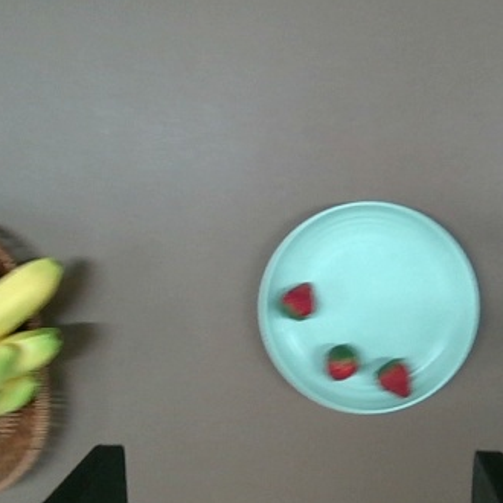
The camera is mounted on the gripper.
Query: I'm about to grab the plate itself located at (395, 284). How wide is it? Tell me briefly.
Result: 8.0 inches
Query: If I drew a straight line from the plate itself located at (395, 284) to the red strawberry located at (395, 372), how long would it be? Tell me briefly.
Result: Around 3.3 inches, point to point.
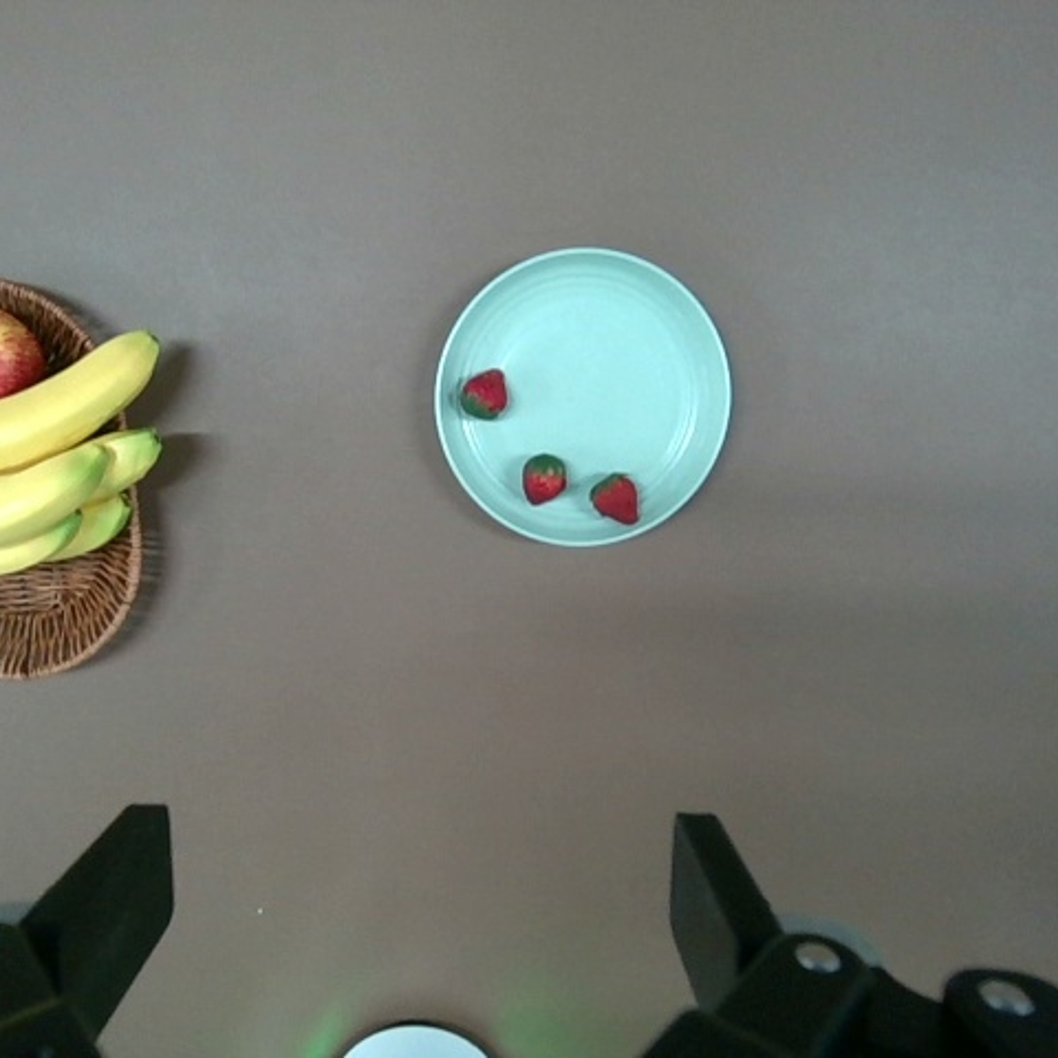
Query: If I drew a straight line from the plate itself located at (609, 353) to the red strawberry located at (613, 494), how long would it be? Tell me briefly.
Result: Around 3.9 inches, point to point.
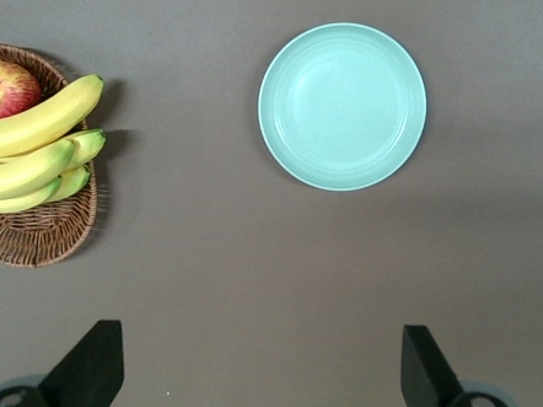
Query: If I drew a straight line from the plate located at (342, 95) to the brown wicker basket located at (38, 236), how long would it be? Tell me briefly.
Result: Around 17.2 inches, point to point.
